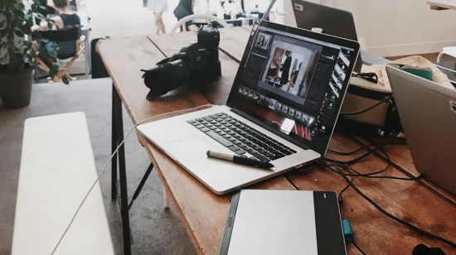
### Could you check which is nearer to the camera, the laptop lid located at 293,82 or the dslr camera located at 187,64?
Checking the laptop lid located at 293,82 against the dslr camera located at 187,64, the one with less depth is the laptop lid.

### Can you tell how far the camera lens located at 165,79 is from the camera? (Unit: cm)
The camera lens located at 165,79 lies at roughly 146.3 centimetres from the camera.

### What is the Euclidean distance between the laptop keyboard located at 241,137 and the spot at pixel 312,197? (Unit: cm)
Measured point to point, the laptop keyboard located at 241,137 and the spot at pixel 312,197 are 24.5 centimetres apart.

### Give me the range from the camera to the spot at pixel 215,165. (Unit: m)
From the viewpoint of this photo, the spot at pixel 215,165 is 1.143 metres away.

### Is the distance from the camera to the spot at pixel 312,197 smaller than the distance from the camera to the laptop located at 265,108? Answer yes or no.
yes

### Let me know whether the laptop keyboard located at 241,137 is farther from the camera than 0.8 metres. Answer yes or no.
yes

